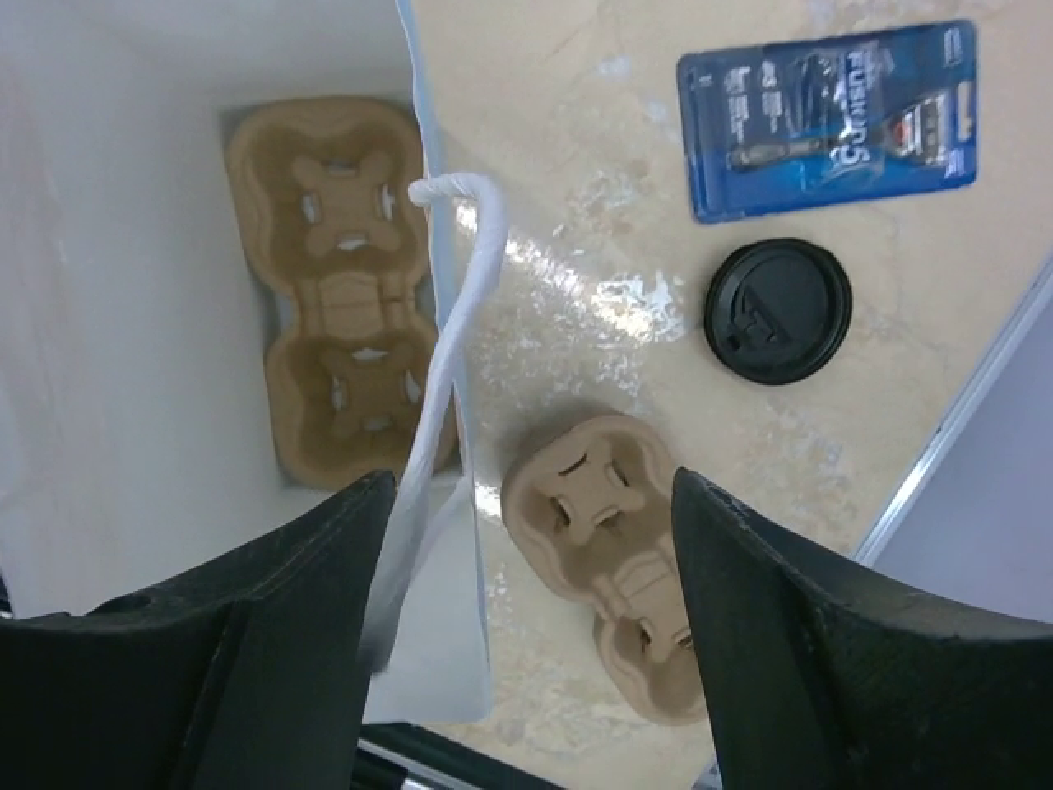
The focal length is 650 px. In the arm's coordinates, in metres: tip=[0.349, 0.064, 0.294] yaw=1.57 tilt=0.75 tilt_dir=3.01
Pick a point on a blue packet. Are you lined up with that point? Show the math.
Blue packet: pixel (798, 124)
Spot straight below the gripper: (485, 376)
Offset right in the picture: about 0.199 m
Offset up in the picture: about 0.161 m
Picture right, in the arm's axes = (cos(yaw), sin(yaw)) = (cos(1.57), sin(1.57)) = (0.001, 1.000)
Picture up, in the arm's axes = (-sin(yaw), cos(yaw)) = (-1.000, 0.001)
Move = offset right * picture right + offset up * picture up = 0.199 * (0.001, 1.000) + 0.161 * (-1.000, 0.001) = (-0.161, 0.199) m
Target = tip + move = (0.349, 0.064) + (-0.161, 0.199) = (0.188, 0.263) m
Distance to move = sqrt((-0.161)^2 + 0.199^2) = 0.256 m
Lined up (within 0.02 m)? 0.256 >= 0.02, so no
